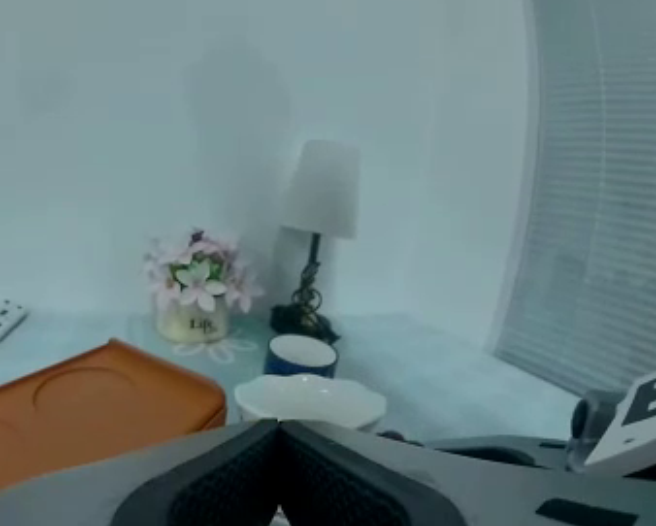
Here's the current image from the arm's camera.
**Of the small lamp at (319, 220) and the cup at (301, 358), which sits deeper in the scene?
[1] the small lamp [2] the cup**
1

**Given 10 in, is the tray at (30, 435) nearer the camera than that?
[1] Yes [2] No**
1

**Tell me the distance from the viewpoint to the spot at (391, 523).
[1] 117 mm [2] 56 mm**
2

